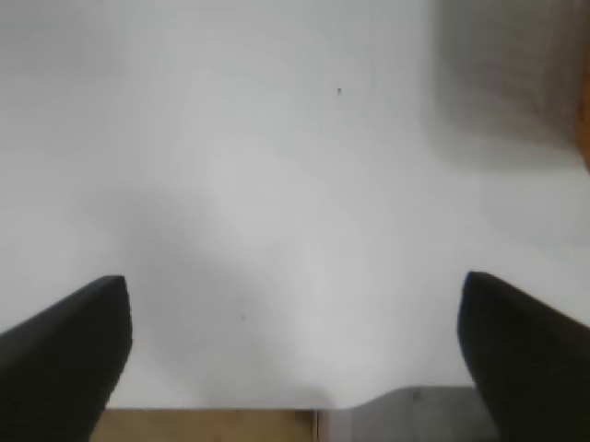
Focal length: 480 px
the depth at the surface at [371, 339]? 33.2 cm.
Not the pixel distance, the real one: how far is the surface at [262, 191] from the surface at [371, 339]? 13.0 cm.
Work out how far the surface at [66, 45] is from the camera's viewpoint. 27.1 cm.
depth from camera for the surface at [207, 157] 29.3 cm.
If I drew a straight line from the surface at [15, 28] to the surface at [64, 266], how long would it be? 14.4 cm.
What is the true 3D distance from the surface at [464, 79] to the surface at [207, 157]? 16.2 cm.
